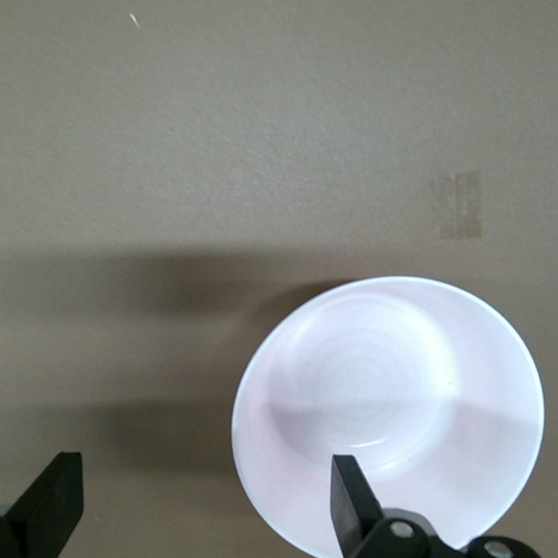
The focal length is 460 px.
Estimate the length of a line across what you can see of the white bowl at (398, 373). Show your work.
Actual size ≈ 12.1 cm
Opposite edges: (232, 432), (541, 400)
Size in the image = sqrt((541 - 232)^2 + (432 - 400)^2) = 311 px
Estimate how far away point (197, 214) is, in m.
0.206
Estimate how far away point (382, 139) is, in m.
0.202
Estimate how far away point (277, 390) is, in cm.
21.6
